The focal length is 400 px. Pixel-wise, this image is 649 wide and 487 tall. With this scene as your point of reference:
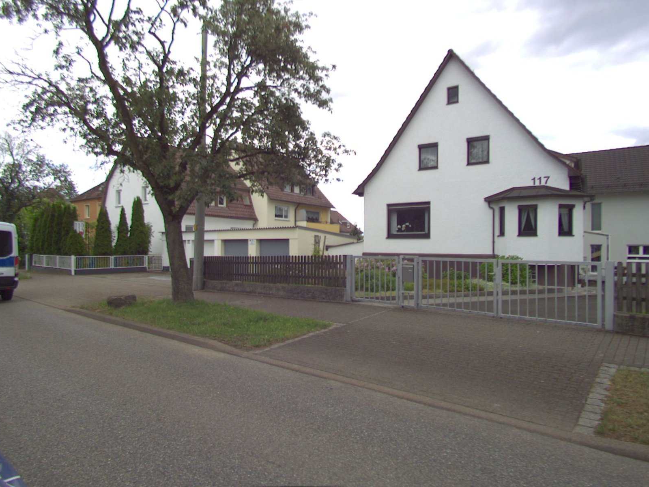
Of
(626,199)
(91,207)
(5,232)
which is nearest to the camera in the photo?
(5,232)

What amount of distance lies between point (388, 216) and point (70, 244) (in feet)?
59.8

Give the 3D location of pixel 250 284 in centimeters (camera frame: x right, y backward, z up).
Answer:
(-245, -1322, -130)

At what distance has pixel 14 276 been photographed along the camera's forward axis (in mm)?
11440

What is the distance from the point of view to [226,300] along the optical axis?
11543 millimetres

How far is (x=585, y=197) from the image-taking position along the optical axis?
15.8m

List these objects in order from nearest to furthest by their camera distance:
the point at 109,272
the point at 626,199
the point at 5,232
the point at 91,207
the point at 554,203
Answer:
the point at 5,232 → the point at 554,203 → the point at 109,272 → the point at 626,199 → the point at 91,207

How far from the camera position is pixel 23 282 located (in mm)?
11665

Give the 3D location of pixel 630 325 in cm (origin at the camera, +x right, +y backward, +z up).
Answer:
(488, -680, -127)

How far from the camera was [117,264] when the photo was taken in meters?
25.0

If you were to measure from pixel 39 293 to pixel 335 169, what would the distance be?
492 inches

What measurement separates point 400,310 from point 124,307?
6.83m

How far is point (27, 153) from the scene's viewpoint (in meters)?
23.3

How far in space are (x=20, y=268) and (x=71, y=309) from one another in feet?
8.71

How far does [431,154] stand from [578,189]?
20.0 ft

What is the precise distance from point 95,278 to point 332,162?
1822 centimetres

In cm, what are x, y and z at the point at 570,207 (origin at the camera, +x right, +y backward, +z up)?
(926, -1590, 132)

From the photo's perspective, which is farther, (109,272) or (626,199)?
(626,199)

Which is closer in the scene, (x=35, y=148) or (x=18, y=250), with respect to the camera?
(x=18, y=250)

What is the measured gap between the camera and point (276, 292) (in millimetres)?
11882

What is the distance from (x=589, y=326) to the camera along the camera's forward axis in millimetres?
7214

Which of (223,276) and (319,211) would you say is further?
(319,211)

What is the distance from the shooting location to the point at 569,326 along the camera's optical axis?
7530mm
